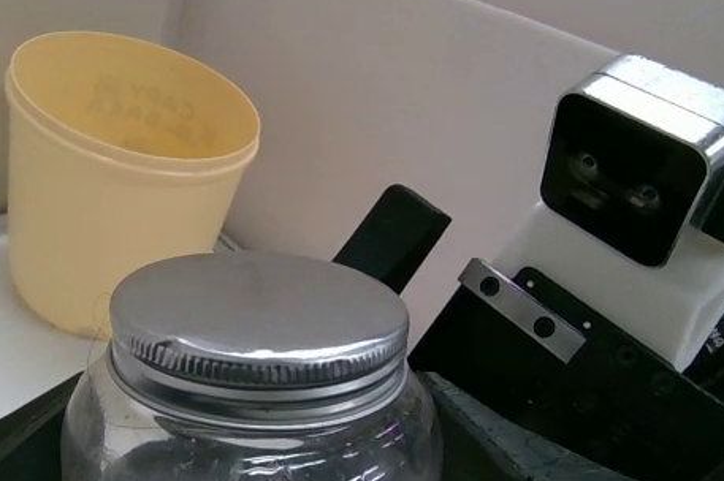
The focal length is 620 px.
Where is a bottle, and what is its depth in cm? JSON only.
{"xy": [254, 451], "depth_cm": 9.4}
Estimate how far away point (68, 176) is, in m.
0.52
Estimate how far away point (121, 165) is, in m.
0.50
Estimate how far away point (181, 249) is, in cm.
60.0
